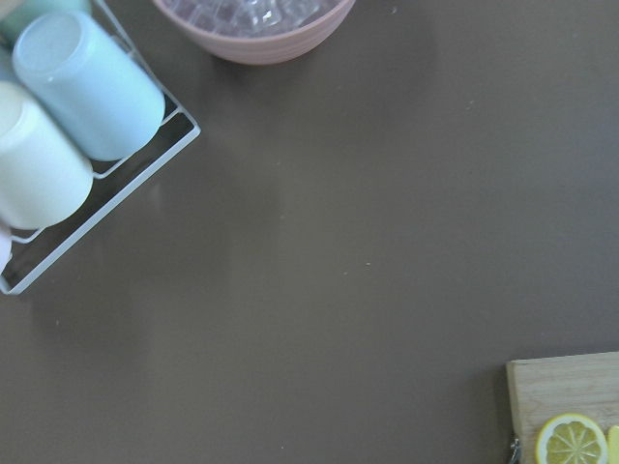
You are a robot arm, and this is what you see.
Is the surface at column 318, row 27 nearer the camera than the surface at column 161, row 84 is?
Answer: Yes
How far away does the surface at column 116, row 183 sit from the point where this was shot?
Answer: 0.423m
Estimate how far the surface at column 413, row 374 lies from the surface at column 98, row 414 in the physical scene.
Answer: 0.278m
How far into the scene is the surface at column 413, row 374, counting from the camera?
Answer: 0.394m
